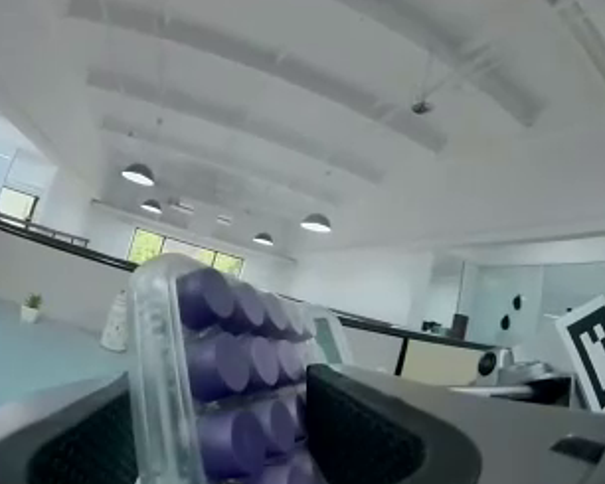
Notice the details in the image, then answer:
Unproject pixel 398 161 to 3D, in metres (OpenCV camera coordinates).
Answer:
(1.592, -1.295, 4.857)

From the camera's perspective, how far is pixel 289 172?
5.468 m

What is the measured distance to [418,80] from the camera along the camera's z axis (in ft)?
10.414

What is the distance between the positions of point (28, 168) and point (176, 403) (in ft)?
19.393

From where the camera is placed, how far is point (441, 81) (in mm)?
2945

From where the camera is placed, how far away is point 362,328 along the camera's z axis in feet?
4.111

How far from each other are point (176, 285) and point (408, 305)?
5.097 meters

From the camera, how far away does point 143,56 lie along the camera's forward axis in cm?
306.1

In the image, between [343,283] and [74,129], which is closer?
[74,129]

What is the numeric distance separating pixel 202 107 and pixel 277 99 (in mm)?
1191

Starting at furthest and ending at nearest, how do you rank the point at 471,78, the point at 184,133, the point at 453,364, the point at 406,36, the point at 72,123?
the point at 184,133 > the point at 72,123 > the point at 471,78 > the point at 406,36 > the point at 453,364

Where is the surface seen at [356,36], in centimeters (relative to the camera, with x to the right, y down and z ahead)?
(64.8, -207.3, 274.0)

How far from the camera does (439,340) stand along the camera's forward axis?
1.462 m

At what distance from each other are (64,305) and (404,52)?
11.546ft

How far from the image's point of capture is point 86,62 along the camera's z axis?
3.066 m

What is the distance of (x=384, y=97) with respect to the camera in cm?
364.9

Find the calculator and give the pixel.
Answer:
(212, 415)

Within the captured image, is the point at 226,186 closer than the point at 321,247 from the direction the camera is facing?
Yes
